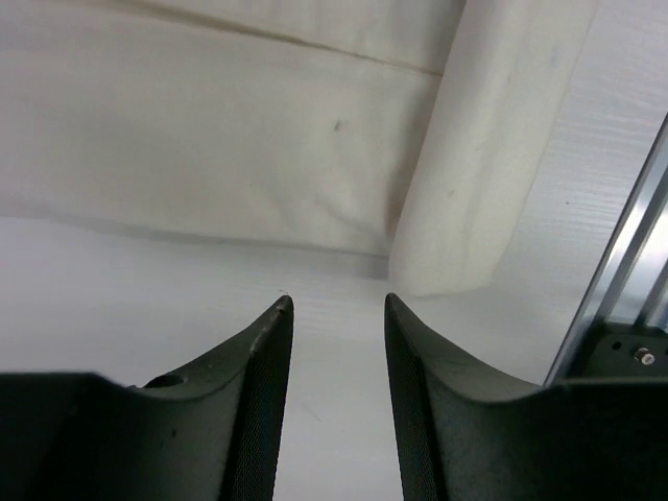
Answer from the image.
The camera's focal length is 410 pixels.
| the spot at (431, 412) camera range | 2.7 in |
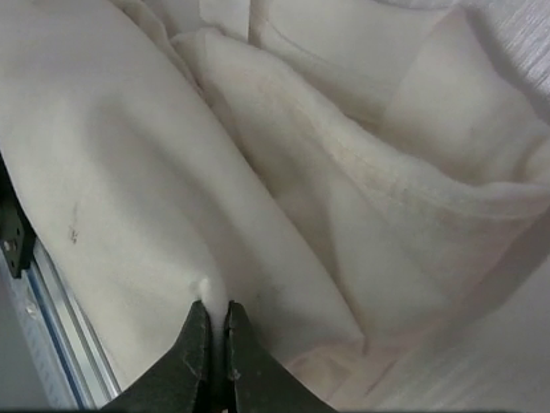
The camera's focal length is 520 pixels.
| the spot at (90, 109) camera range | 6.4 in |
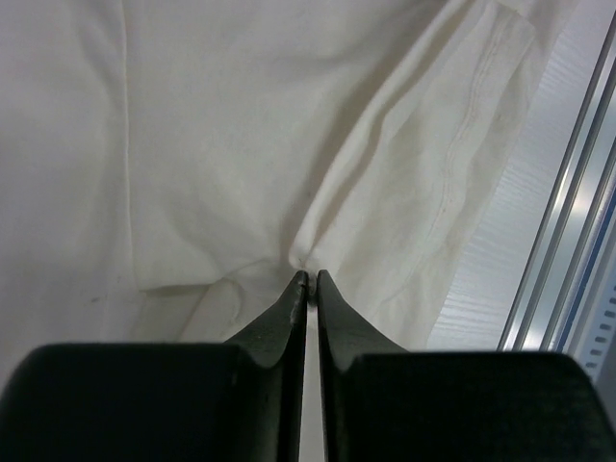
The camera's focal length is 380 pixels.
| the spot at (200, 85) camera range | 5.6 in |
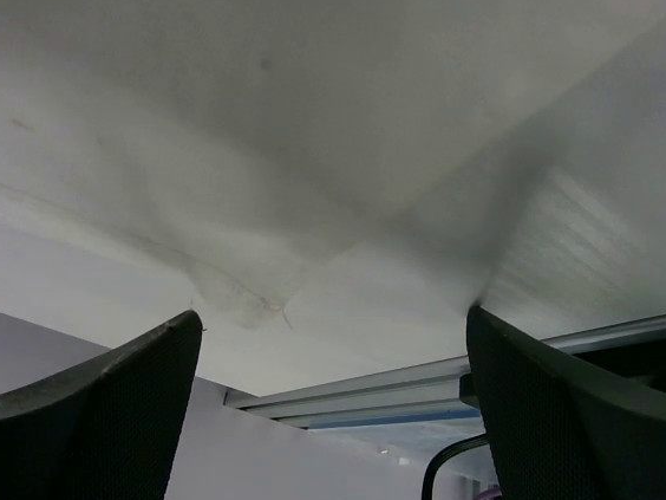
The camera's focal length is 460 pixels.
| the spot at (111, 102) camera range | 3.6 in |
